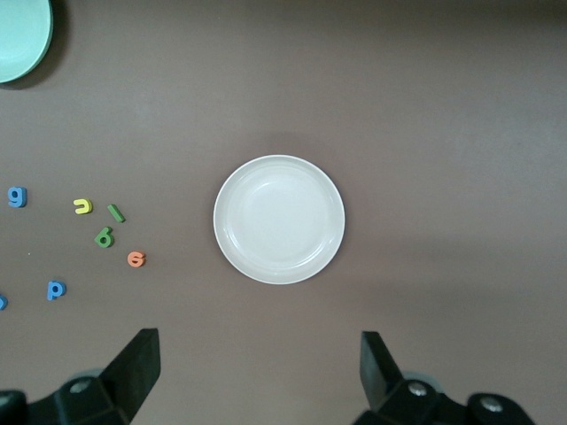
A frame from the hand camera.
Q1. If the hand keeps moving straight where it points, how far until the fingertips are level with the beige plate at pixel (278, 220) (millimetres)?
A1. About 376 mm.

